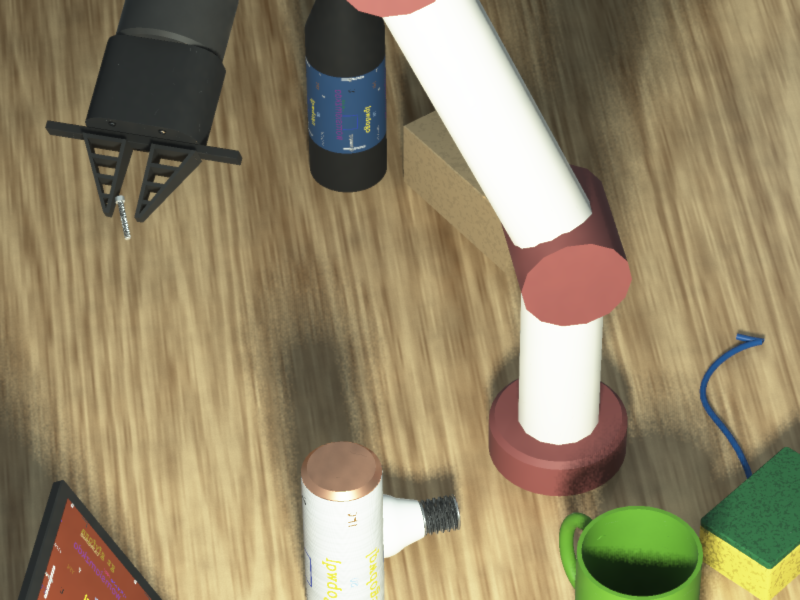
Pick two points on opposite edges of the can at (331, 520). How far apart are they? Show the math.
Actual size ≈ 5.2 cm
Opposite edges: (303, 521), (382, 520)
Apparent size = √((382 - 303)² + (521 - 520)²) = 79 px
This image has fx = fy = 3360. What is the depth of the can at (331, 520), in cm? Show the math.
Distance from the camera = focal length × actual size / apparent size = 3360 × 5.2 / 79 = 221.2 cm
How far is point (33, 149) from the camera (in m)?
2.61
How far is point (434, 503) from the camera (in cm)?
230.0
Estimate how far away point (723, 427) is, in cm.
238.5
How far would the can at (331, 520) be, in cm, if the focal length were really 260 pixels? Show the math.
Distance from the camera = focal length × actual size / apparent size = 260 × 5.2 / 79 = 17.1 cm
